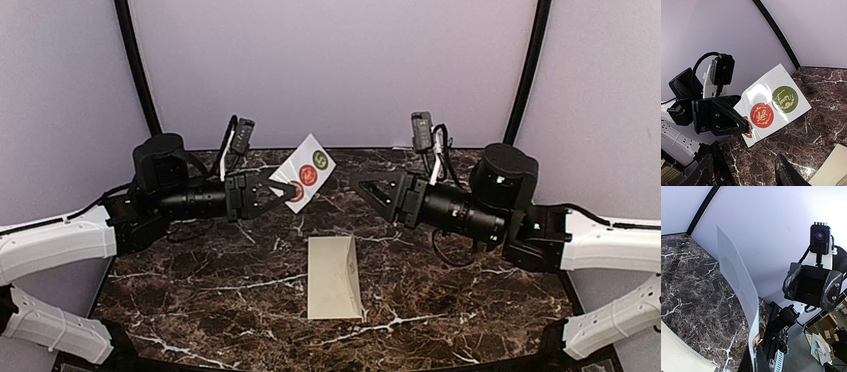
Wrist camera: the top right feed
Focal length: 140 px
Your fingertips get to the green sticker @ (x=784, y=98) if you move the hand 4.8 centimetres to the right, 1.1 centimetres up and 7.5 centimetres forward.
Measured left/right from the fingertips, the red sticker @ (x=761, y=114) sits 2.2 centimetres to the right.
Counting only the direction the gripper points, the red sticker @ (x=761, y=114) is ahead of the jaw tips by 7.9 centimetres.
